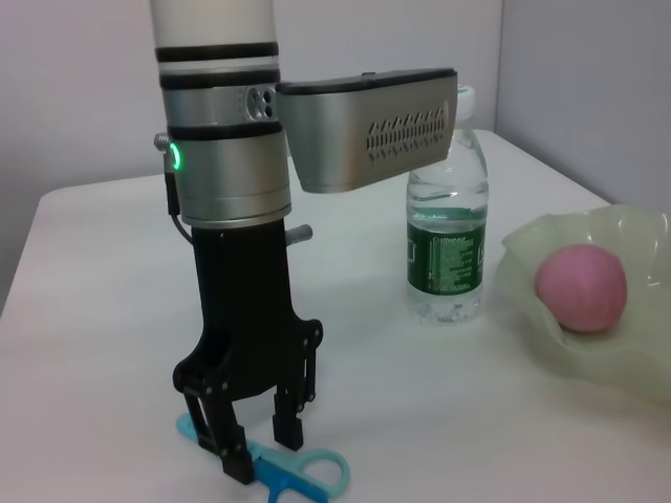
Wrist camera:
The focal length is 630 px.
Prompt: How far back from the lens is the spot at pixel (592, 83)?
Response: 69.2 cm.

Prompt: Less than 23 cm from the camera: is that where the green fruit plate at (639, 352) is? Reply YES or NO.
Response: NO.

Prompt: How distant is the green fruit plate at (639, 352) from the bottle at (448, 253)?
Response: 14.5 cm.

